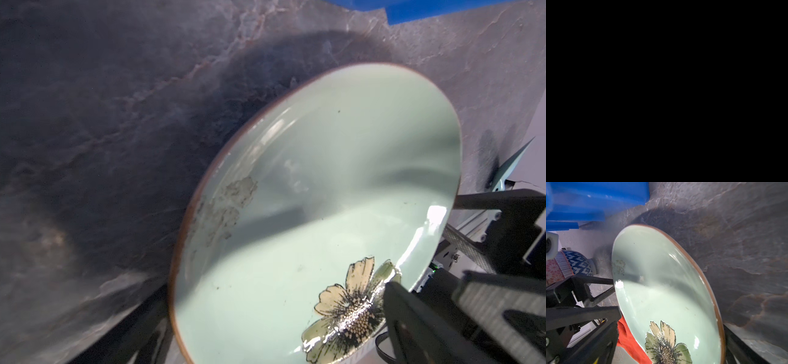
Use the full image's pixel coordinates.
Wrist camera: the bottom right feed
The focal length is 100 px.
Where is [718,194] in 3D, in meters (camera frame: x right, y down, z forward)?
(0.041, -0.058, 0.079)

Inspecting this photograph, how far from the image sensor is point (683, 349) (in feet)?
0.435

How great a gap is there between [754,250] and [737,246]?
12 millimetres

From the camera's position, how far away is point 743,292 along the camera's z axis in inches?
3.55

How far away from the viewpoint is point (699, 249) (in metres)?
0.101

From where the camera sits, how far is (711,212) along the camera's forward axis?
8.6cm

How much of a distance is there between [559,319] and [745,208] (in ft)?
0.574

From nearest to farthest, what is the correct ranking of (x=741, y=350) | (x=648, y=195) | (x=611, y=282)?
(x=741, y=350) < (x=648, y=195) < (x=611, y=282)

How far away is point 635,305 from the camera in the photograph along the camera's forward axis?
184 mm

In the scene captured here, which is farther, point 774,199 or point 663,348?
point 663,348

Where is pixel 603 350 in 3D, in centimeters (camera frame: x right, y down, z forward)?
(-5.1, 5.8, 8.3)

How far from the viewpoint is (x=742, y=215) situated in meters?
0.075

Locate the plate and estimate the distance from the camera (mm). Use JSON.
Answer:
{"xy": [661, 284], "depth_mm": 132}

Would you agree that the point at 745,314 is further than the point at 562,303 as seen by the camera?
No

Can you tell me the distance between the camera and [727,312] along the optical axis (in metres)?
0.104

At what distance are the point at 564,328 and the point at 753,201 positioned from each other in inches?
9.18

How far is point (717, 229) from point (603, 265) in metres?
0.266

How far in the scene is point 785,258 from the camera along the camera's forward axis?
0.225 ft
